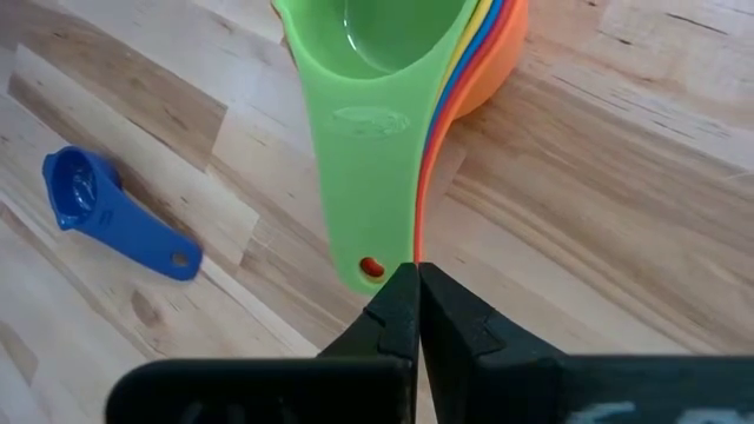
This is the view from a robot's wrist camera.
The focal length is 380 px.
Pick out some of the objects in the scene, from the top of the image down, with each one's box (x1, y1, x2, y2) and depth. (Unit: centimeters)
- green measuring cup: [275, 0, 477, 293]; 12.1 cm
- small blue measuring cup: [42, 146, 203, 280]; 26.5 cm

